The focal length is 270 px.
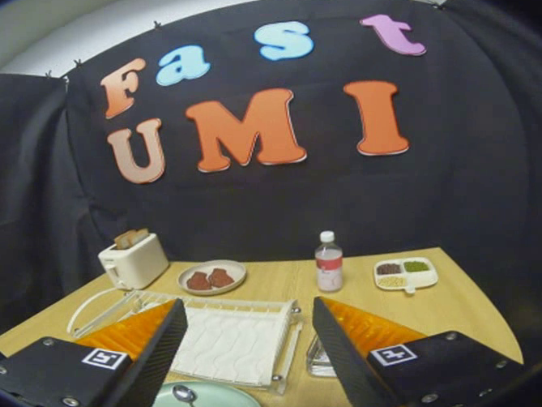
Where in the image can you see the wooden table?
(460,307)

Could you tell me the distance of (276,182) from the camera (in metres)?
0.790

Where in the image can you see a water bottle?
(328, 263)

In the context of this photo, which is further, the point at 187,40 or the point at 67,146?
the point at 67,146

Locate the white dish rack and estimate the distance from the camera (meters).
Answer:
(233, 339), 0.445 meters

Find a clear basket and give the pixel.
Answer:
(318, 360)

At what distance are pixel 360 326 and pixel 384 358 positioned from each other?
3.5 centimetres

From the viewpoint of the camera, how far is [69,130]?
0.930 metres

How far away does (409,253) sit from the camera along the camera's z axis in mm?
719

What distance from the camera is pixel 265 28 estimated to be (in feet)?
2.109

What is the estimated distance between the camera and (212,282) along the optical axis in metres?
0.680

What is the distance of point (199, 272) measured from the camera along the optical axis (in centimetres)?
73.8

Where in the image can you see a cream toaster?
(134, 260)

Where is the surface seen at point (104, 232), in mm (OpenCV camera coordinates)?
(-730, 142, 1003)

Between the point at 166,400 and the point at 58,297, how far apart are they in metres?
0.972

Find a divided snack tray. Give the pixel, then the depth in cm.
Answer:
(405, 273), 59.0 cm

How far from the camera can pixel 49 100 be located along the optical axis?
2.646 ft

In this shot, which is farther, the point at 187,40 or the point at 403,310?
the point at 187,40

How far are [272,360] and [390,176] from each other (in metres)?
0.618

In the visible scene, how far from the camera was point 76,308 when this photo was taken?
565 millimetres

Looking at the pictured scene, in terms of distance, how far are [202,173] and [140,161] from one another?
26.5cm

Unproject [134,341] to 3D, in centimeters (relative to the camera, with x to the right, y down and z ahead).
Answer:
(-5.7, 6.8, 8.7)
